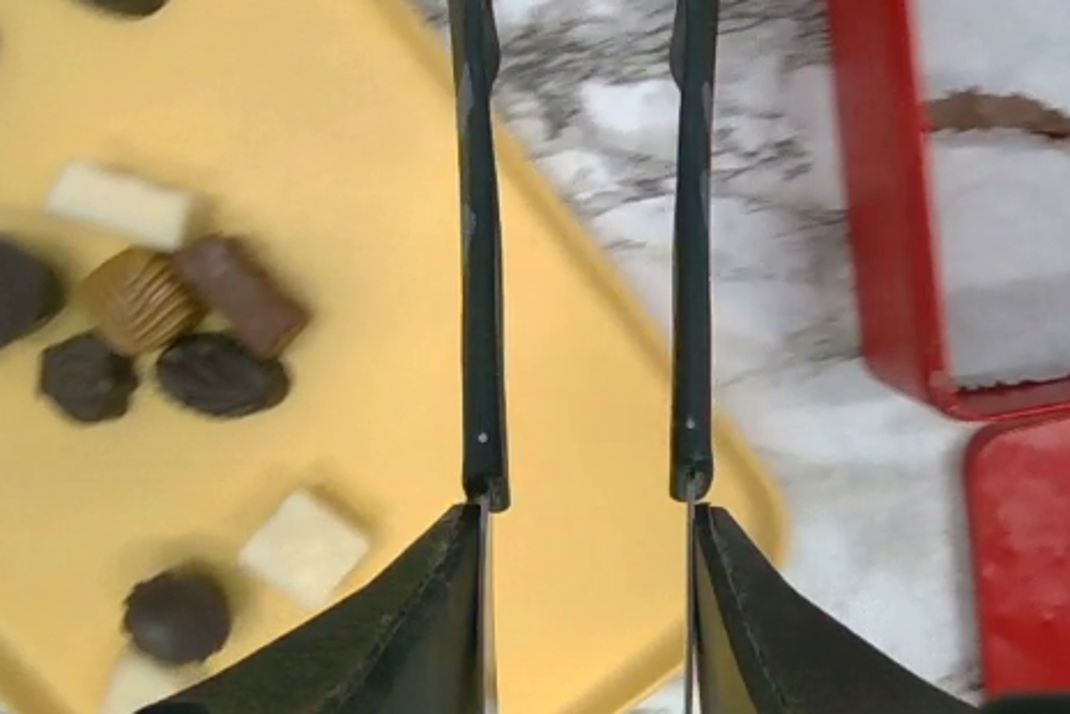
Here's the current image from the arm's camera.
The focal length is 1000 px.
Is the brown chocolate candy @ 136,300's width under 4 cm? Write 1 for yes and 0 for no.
1

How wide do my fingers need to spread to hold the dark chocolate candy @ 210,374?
2.2 cm

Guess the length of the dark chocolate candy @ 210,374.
3.1 cm

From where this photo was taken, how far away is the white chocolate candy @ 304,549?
28.5 cm

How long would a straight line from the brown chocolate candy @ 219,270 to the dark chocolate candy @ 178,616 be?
9.9 cm

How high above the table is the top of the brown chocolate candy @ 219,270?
3.5 cm

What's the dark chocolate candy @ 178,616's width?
2.9 cm

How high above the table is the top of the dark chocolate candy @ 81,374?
3.2 cm

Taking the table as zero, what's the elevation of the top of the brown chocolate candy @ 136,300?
3.3 cm

